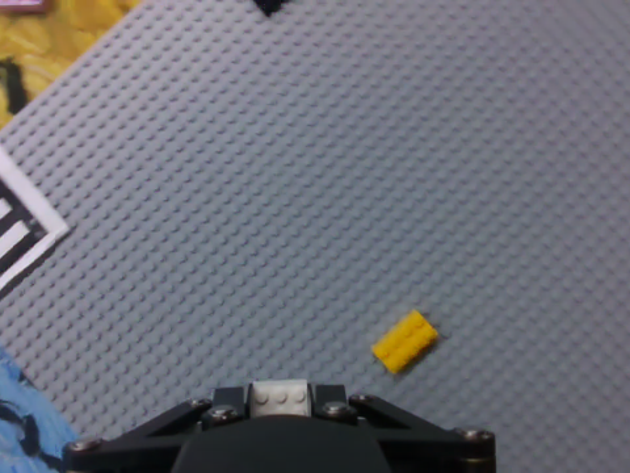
I need the width of the orange-yellow block. 1.8 cm
Give an estimate of the overall length of the orange-yellow block. 3.1 cm
